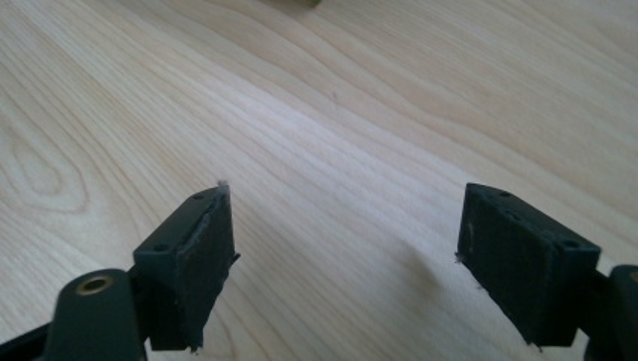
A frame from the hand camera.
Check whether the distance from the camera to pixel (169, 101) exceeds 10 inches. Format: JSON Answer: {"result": false}
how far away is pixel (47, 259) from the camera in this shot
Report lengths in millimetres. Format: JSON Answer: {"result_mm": 117}
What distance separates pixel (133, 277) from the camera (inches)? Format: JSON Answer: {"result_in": 2.5}
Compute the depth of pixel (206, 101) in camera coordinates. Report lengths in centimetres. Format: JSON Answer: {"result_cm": 14.9}
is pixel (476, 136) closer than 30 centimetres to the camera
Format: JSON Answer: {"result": true}
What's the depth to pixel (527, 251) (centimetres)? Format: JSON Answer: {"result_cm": 7.0}
